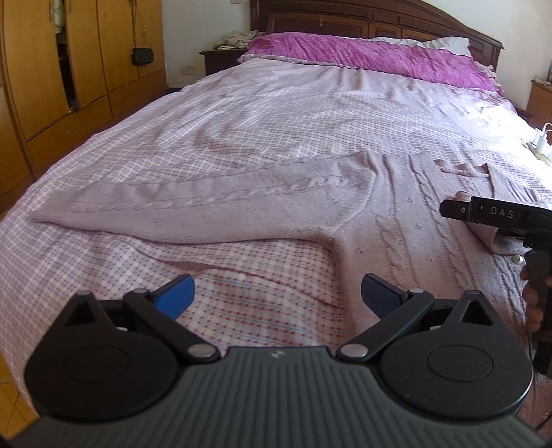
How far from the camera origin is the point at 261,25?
1.654m

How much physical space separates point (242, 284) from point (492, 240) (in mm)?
279

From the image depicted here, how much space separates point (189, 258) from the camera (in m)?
0.229

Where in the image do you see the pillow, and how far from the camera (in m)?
(362, 55), 1.176 m

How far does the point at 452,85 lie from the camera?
45.37 inches

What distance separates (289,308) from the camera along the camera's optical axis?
18.5 centimetres

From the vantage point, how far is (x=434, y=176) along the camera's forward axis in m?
0.344

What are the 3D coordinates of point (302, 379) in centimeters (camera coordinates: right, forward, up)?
(0.6, 5.5, -3.7)

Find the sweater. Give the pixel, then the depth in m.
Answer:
(396,214), 0.282 m

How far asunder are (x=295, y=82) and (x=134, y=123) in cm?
57.3

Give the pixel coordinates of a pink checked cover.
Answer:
(239, 112)

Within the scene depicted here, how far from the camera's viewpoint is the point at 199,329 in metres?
0.177

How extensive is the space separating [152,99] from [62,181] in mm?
2207

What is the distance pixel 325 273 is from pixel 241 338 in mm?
93

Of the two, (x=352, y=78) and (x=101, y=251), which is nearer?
(x=101, y=251)

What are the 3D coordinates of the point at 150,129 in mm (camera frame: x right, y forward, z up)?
(-264, 475, 195)

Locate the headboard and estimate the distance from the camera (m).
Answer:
(379, 17), 1.391 m

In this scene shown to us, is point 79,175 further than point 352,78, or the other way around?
point 352,78

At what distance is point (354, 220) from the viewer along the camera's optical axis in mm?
267

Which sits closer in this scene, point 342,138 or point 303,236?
point 303,236

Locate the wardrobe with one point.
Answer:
[64, 59]

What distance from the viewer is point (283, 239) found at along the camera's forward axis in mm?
250
